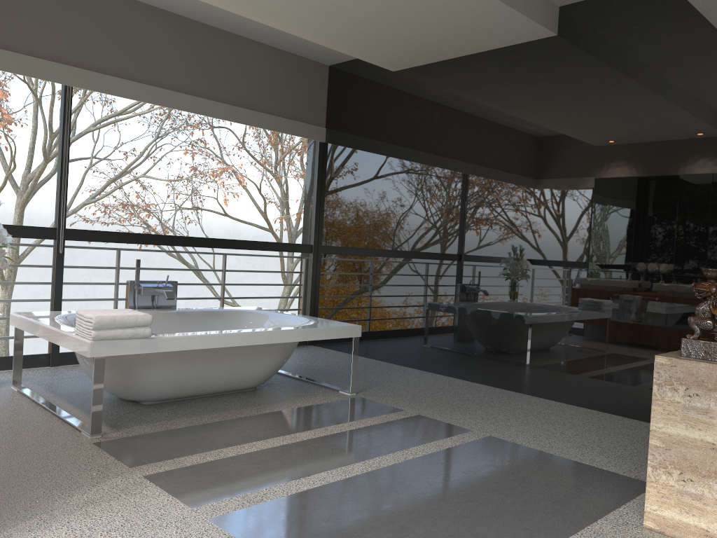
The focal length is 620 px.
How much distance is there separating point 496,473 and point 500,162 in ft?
9.23

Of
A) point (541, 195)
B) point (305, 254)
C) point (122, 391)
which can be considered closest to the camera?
point (122, 391)

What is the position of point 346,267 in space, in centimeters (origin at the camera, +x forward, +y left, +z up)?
(634, 12, -5)

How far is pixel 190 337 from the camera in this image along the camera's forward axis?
3.54 m

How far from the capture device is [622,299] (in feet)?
14.2

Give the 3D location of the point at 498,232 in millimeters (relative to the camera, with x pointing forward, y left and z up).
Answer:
(5078, -1142, 250)

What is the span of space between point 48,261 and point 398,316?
3421 mm

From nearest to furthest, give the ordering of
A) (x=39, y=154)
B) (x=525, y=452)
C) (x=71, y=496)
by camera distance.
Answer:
(x=71, y=496), (x=525, y=452), (x=39, y=154)

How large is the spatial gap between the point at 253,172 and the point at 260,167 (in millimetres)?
123

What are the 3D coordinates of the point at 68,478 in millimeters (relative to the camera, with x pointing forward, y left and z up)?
(2643, 1235, -919)

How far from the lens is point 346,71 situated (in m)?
6.43

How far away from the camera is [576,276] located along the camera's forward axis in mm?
4591

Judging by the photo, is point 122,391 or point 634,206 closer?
point 122,391

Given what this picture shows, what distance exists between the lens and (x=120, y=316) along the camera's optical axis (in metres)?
3.24

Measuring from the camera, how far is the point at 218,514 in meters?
2.38

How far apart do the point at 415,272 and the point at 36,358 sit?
3.20 m

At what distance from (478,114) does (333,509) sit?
3.73 metres

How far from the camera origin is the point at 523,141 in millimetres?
4937

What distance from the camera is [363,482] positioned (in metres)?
2.80

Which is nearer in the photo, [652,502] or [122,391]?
[652,502]

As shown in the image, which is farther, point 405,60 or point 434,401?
point 405,60

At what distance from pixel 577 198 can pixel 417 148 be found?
1.65 metres

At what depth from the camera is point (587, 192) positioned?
14.9ft
